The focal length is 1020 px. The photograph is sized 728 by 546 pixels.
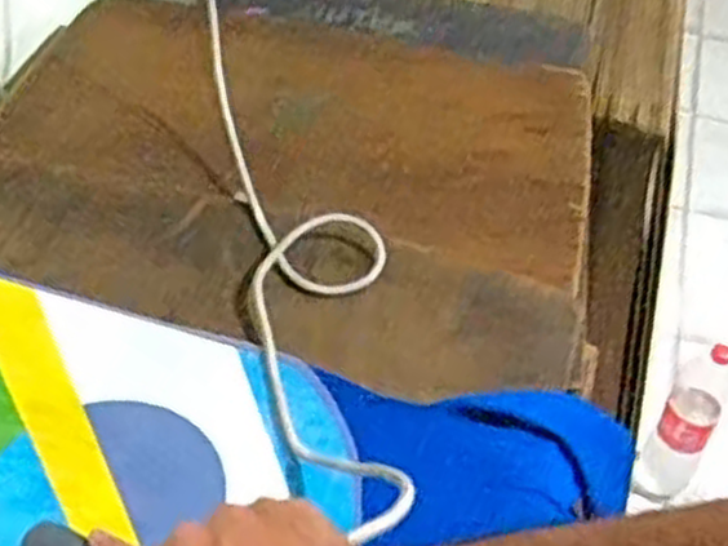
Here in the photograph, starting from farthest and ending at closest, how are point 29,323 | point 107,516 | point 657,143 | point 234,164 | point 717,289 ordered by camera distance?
point 717,289 → point 657,143 → point 234,164 → point 29,323 → point 107,516

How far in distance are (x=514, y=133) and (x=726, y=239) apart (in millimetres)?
1308

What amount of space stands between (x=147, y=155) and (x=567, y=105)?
427 mm

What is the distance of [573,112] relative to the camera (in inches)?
41.17

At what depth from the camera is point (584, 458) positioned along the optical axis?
746 millimetres

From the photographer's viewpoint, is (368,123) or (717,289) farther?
(717,289)

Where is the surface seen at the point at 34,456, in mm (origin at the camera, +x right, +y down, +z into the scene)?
(-229, 127, 703)

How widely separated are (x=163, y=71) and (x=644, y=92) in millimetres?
498

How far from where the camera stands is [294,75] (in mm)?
968

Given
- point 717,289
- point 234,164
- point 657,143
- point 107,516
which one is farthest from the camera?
point 717,289

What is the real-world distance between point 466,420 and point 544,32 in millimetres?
540

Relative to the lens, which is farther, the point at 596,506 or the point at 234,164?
the point at 234,164

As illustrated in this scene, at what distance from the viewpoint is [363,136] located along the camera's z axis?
3.135 feet

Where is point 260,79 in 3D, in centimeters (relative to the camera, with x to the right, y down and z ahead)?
(-9.8, -18.3, 96.6)

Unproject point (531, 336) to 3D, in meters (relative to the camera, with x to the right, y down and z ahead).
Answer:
(0.135, 0.051, 0.830)

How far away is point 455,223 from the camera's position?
0.901 m

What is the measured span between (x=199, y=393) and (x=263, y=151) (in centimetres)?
26.9

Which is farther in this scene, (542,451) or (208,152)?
(208,152)

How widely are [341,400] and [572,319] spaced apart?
0.217 meters

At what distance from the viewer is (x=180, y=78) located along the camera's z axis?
1010 mm

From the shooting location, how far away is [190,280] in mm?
835

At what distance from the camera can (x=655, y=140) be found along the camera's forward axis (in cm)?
104.1

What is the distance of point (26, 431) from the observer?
2.354 ft
